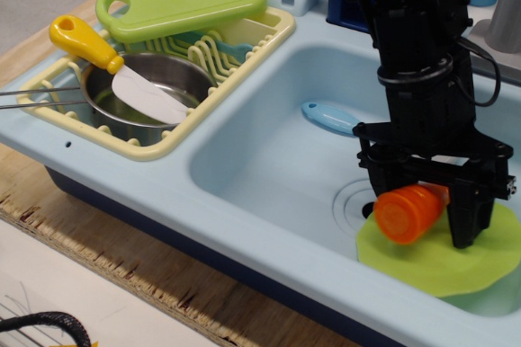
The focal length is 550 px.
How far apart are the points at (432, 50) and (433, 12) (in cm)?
1.9
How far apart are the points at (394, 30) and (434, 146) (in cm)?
6.8
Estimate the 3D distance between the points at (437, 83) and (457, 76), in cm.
2.0
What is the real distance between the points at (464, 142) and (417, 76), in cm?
4.9
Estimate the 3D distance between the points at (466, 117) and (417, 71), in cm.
5.4
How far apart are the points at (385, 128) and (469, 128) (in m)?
0.051
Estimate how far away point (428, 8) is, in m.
0.273
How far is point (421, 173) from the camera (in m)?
0.325
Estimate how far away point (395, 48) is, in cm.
28.6
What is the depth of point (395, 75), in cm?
28.7
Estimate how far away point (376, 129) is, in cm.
34.2
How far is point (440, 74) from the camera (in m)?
0.282
